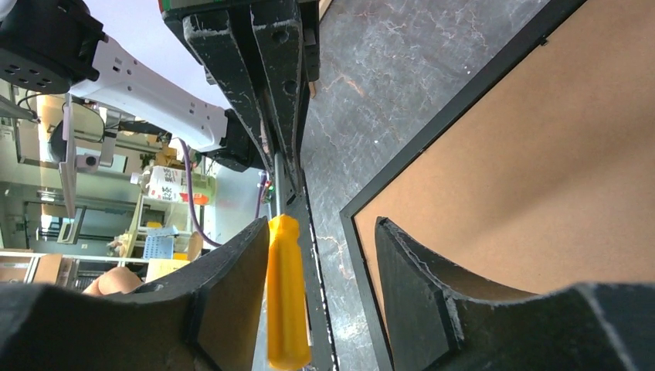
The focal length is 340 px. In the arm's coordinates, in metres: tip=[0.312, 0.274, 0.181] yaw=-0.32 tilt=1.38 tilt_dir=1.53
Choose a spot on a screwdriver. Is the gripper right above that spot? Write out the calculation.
Screwdriver: at (290, 355)
Spot straight below the gripper: (502, 253)
Error right in the picture ≈ -0.002 m
Error up in the picture ≈ -0.052 m
Picture right, in the arm's axes = (cos(yaw), sin(yaw)) = (cos(-0.32), sin(-0.32)) = (0.949, -0.315)
Picture up, in the arm's axes = (-sin(yaw), cos(yaw)) = (0.315, 0.949)
Move = error right × picture right + error up × picture up = -0.002 × (0.949, -0.315) + (-0.052) × (0.315, 0.949) = (-0.018, -0.049) m
New position = tip + move = (0.312, 0.274) + (-0.018, -0.049) = (0.294, 0.225) m
Length of the move = √((-0.018)² + (-0.049)²) = 0.052 m
Lined up (within 0.02 m)? 0.052 ≥ 0.02, so no
